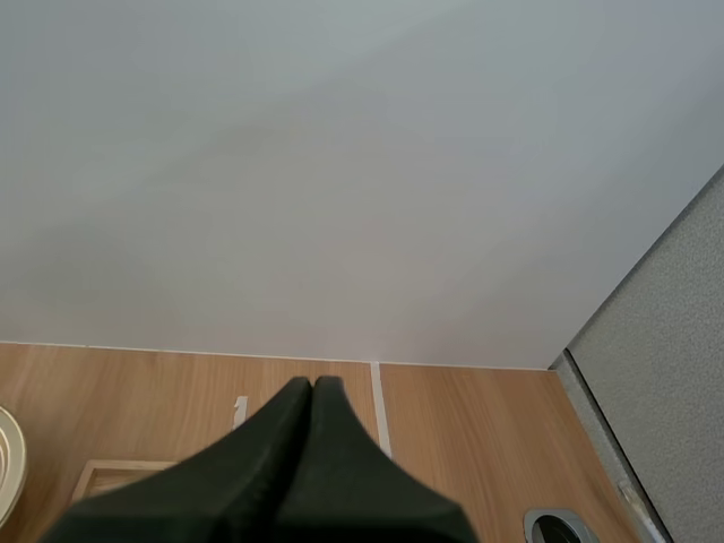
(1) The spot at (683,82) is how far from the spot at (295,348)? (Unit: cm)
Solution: Roughly 46.3 cm.
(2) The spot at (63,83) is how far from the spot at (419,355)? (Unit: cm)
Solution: Roughly 46.1 cm.
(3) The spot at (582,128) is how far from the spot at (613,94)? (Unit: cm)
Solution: Roughly 3.2 cm.
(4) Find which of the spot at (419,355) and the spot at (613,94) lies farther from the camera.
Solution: It would be the spot at (419,355).
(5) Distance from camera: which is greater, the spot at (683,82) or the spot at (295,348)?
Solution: My answer is the spot at (295,348).
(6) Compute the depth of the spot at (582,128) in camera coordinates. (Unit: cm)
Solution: I'd say 35.6 cm.
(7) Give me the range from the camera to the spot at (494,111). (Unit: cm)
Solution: Its depth is about 34.1 cm.
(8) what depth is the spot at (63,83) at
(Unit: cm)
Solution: It's roughly 30.3 cm from the lens.
